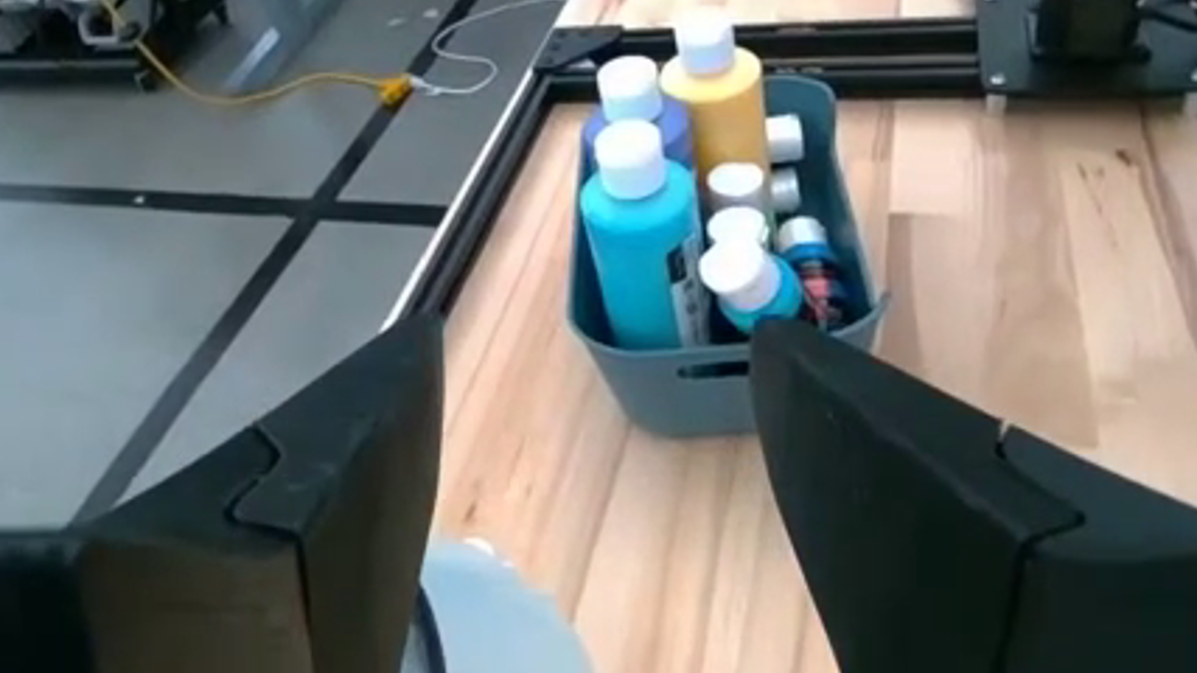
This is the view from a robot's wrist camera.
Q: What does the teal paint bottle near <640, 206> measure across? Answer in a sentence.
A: The span of the teal paint bottle near <640, 206> from edge to edge is 46 millimeters.
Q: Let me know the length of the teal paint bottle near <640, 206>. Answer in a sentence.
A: From one end to the other, the teal paint bottle near <640, 206> is roughly 103 millimeters.
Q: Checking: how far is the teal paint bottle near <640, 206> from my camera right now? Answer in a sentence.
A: The depth of the teal paint bottle near <640, 206> is 378 millimeters.
